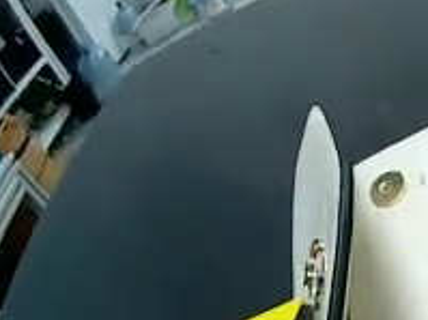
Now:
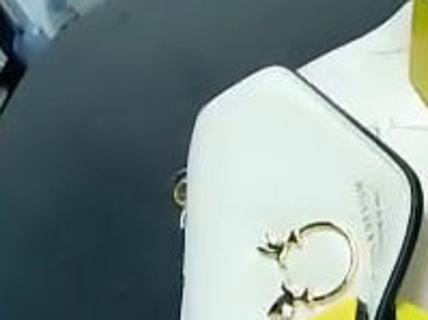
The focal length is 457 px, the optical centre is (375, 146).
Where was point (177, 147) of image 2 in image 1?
[286, 188]
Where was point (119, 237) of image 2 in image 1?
[227, 272]
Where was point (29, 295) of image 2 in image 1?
out of view
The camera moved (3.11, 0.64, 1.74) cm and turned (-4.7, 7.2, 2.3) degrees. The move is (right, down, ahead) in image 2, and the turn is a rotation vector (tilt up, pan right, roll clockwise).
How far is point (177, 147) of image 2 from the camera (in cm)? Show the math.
Match in image 1: (286, 188)
Lens distortion: too large to triangulate
Depth ≈ 27.1 cm
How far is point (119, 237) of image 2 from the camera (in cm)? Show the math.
Match in image 1: (227, 272)
Lens distortion: too large to triangulate
Depth ≈ 23.3 cm
